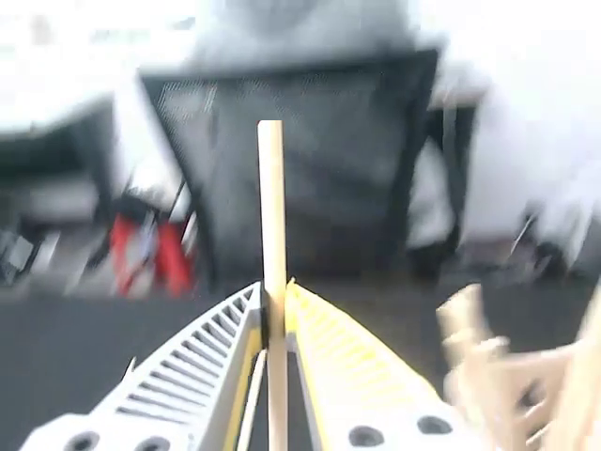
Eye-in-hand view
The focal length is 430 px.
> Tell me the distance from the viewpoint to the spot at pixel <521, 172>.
about 140.1 centimeters
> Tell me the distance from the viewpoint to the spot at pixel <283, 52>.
about 61.4 centimeters
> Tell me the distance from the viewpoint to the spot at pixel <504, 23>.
about 121.0 centimeters
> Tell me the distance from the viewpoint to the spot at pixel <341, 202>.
about 71.7 centimeters
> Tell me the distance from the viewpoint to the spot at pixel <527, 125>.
about 132.7 centimeters
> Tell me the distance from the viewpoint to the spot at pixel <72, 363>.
about 42.5 centimeters
